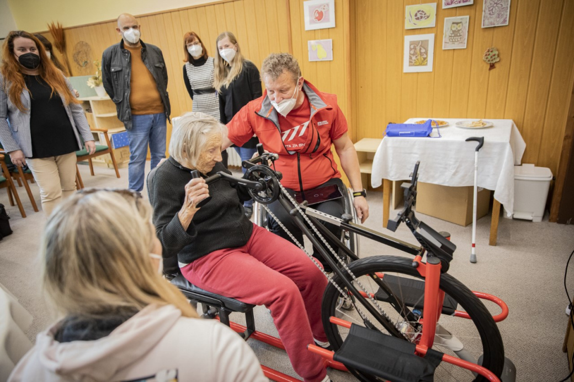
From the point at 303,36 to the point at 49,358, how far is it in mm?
3329

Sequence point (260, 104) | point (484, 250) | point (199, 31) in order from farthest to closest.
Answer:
point (199, 31) > point (484, 250) > point (260, 104)

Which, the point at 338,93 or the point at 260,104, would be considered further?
the point at 338,93

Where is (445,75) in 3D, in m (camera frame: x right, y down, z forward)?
(1.33, -0.97, 3.03)

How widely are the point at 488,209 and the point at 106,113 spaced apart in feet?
15.6

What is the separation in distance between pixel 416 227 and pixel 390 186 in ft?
7.24

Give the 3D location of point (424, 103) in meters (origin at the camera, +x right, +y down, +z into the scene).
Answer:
(1.22, -0.77, 3.20)

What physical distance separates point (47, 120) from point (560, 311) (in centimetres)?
334

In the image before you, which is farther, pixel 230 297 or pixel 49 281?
pixel 230 297

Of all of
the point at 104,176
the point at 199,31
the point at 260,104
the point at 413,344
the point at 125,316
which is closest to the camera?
the point at 125,316

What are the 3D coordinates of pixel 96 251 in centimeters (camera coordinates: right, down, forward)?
(-36, 11, 68)

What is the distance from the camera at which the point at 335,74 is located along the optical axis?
11.1 feet

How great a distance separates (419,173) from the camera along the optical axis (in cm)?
260

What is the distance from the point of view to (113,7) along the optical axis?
448cm

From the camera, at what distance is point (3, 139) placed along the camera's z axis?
246 cm

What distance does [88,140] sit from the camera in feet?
9.27

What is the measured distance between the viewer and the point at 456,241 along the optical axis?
101 inches

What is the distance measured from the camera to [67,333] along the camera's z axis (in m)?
0.70

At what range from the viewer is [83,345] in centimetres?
66

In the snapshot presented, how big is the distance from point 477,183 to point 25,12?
20.6 ft

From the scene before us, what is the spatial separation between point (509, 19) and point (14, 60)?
11.4ft

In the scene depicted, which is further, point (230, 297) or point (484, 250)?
point (484, 250)

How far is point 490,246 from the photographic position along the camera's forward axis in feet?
8.12
